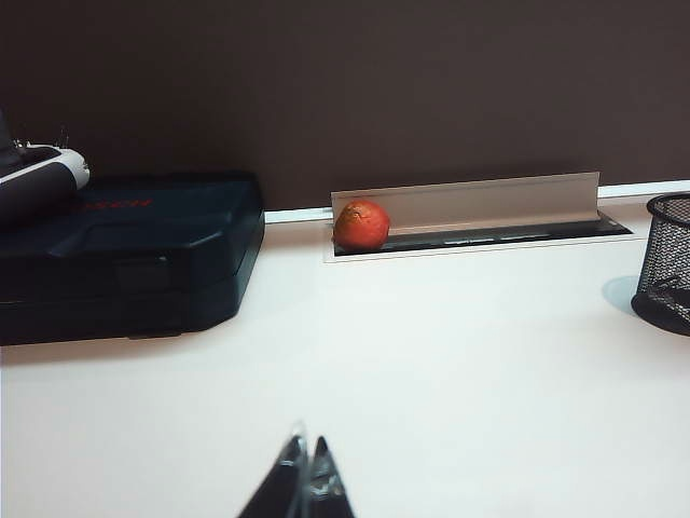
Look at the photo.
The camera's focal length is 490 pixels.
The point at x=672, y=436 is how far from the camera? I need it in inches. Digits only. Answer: 12.4
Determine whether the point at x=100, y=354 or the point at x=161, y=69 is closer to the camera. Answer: point at x=100, y=354
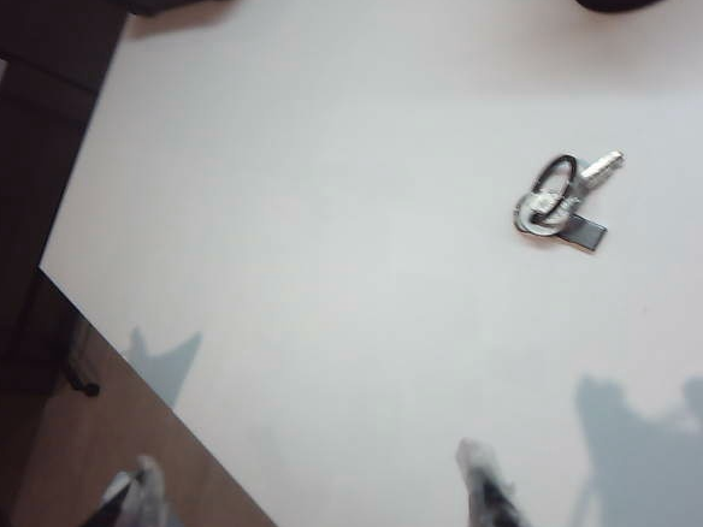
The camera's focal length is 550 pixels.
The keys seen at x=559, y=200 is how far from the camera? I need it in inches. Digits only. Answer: 10.4
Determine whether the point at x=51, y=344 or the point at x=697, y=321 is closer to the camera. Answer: point at x=697, y=321
